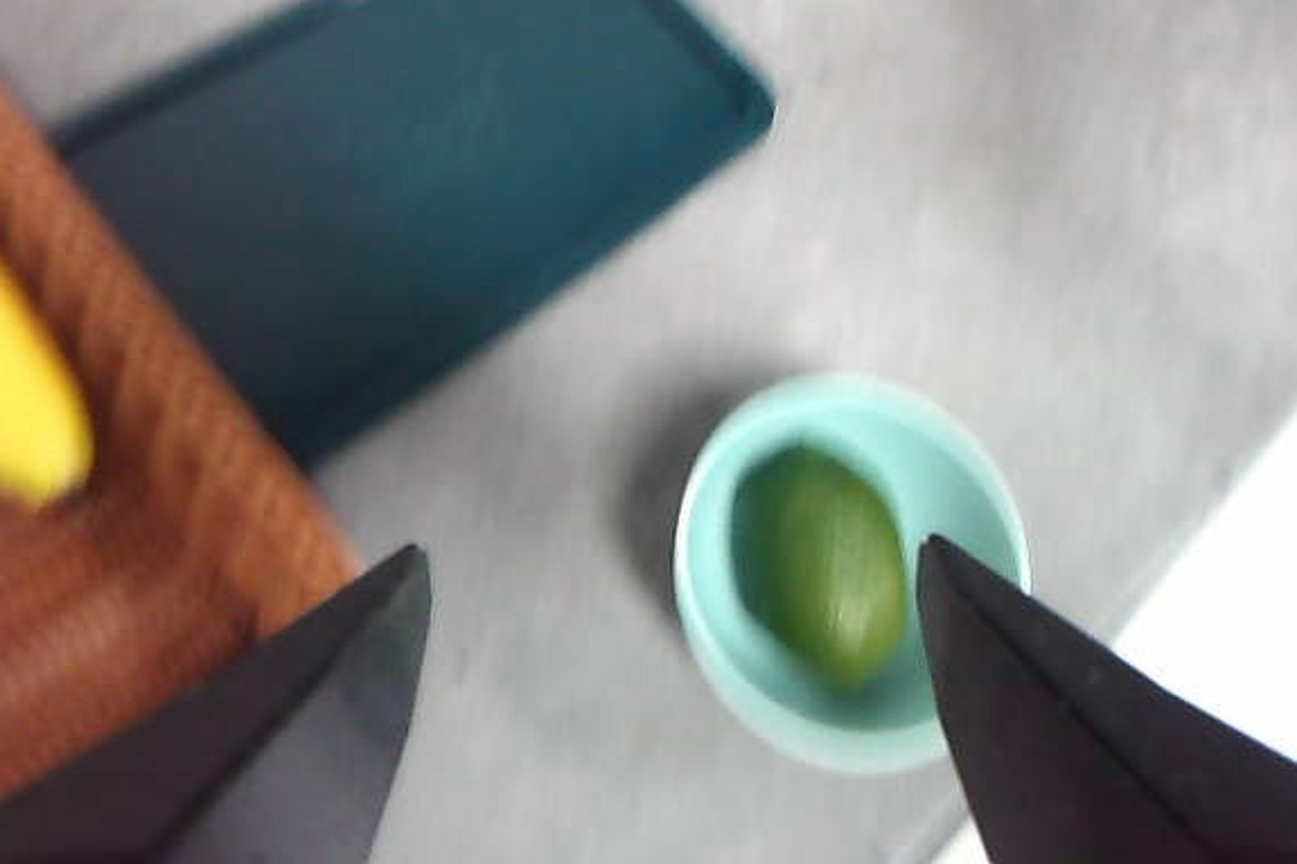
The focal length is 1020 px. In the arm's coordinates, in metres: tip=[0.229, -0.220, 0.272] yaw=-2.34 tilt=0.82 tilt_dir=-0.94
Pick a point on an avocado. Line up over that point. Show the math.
Avocado: at (819, 560)
Spot straight below the gripper: (549, 730)
Gap right in the picture ≈ 0.087 m
Gap up in the picture ≈ 0.051 m
Picture right, in the arm's axes = (cos(yaw), sin(yaw)) = (cos(-2.34), sin(-2.34)) = (-0.696, -0.718)
Picture up, in the arm's axes = (-sin(yaw), cos(yaw)) = (0.718, -0.696)
Move = gap right × picture right + gap up × picture up = 0.087 × (-0.696, -0.718) + 0.051 × (0.718, -0.696) = (-0.024, -0.098) m
New position = tip + move = (0.229, -0.220) + (-0.024, -0.098) = (0.205, -0.318) m
Distance to move = √((-0.024)² + (-0.098)²) = 0.101 m
Already lined up (within 0.02 m)? 0.101 ≥ 0.02, so no
